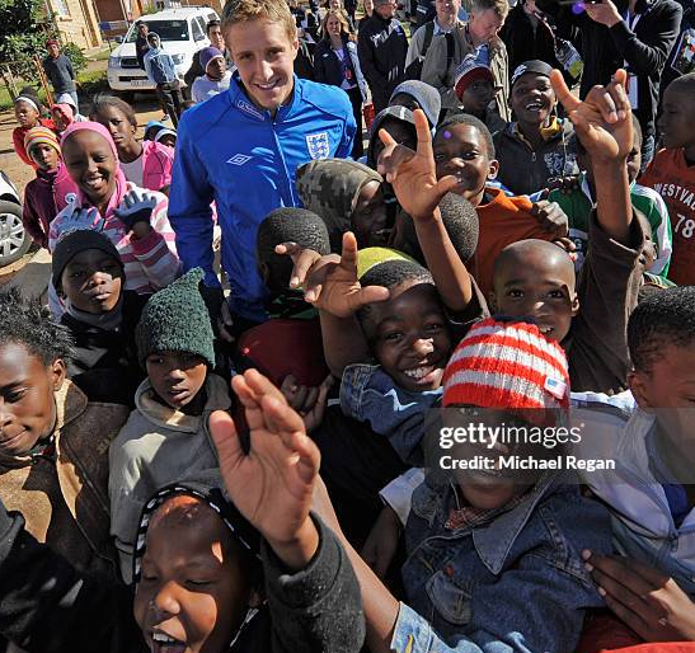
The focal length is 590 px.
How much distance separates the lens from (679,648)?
1103 millimetres

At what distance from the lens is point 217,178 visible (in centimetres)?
258

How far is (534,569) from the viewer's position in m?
1.25

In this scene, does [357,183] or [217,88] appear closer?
[357,183]

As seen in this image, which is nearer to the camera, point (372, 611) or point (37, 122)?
point (372, 611)

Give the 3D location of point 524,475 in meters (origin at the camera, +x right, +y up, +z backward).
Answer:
(0.40, -0.34, -1.34)

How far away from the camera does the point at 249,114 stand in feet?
8.27

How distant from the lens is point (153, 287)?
117 inches

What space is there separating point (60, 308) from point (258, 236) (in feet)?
3.33

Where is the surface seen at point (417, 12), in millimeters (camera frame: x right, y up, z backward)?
(1339, 6019, -11325)

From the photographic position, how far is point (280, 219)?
6.92 ft

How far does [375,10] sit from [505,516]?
7277 millimetres

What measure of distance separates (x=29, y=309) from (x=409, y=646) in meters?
1.56

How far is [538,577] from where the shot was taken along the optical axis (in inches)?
48.5

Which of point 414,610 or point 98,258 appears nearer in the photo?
point 414,610

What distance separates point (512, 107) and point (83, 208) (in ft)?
7.97

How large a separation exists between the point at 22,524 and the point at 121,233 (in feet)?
5.98

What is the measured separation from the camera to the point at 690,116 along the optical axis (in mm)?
2707

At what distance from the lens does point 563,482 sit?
1374mm

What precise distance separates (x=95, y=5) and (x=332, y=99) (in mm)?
58541

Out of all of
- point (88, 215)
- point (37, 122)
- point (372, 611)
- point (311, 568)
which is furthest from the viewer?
point (37, 122)

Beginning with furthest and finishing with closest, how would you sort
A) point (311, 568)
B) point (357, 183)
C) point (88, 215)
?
1. point (88, 215)
2. point (357, 183)
3. point (311, 568)

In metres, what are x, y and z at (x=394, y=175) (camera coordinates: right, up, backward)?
(0.15, 0.48, -1.89)
